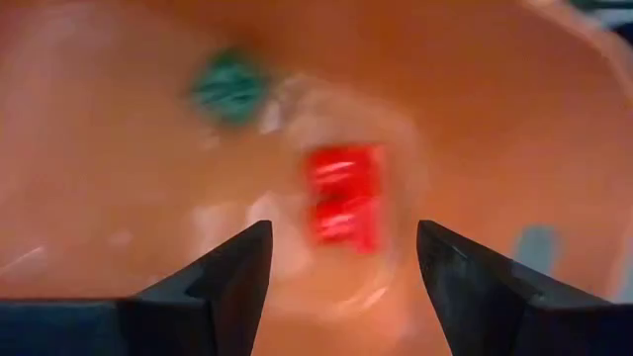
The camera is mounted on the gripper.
Q: I'm curious how wide the green block is. In cm, please. Digits only.
A: 3.7
Q: From the camera, how far is the green block? In cm, please. Digits only.
A: 18.4
